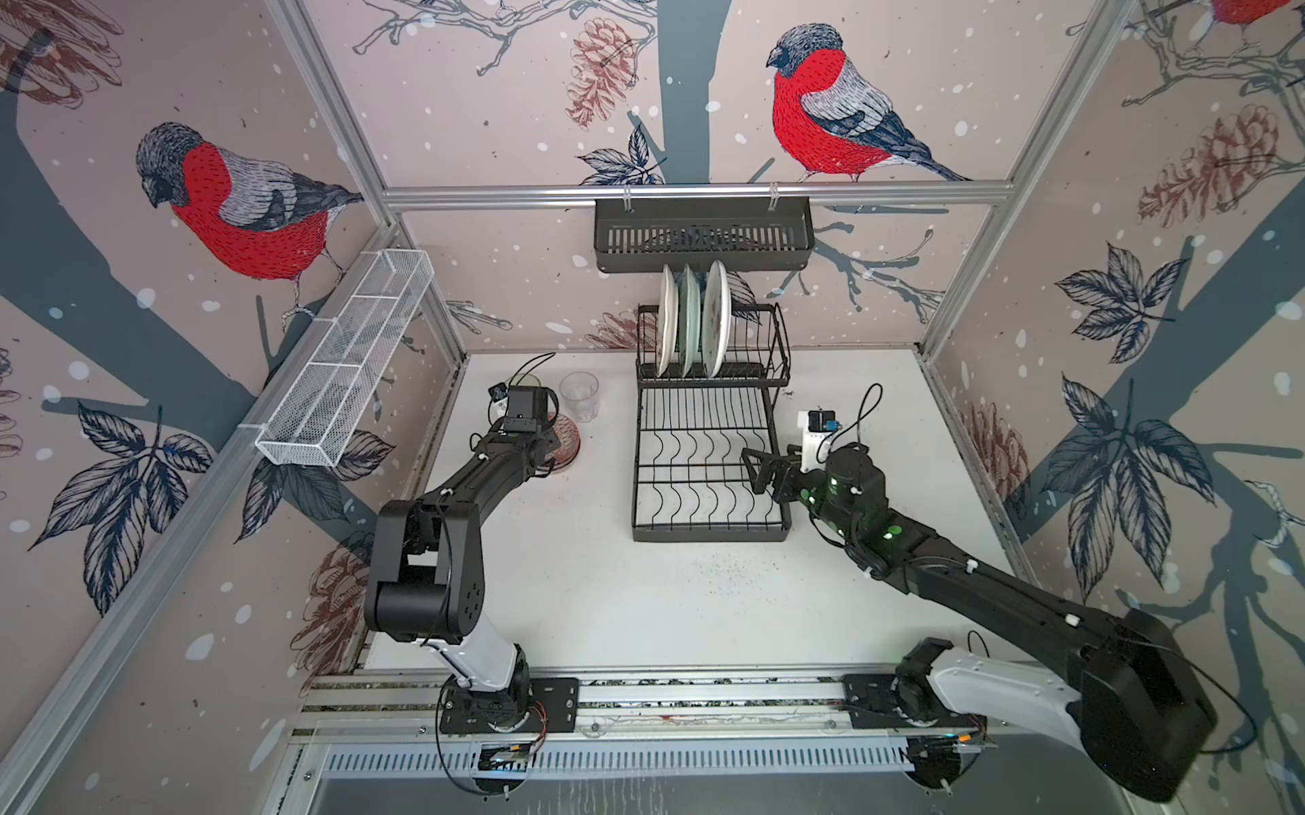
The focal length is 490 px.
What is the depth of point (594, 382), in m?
1.067
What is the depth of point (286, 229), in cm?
75.2
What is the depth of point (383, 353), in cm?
80.8
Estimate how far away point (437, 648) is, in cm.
50.8
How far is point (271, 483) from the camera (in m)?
0.709
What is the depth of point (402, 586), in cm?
46.6
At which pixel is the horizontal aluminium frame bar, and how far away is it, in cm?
(393, 195), 94.4 cm
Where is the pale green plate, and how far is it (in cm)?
(689, 303), 78.0 cm
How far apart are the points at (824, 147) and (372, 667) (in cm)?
118.5
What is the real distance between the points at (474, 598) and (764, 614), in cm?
52.7
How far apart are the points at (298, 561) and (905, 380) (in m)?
1.243
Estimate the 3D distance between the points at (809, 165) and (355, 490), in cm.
103.2
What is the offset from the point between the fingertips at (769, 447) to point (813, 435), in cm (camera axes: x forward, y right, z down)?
-10.3, 4.3, -3.0
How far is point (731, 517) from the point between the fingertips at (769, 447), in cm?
18.3
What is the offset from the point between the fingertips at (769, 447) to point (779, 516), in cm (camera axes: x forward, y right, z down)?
11.5, 4.3, 14.2
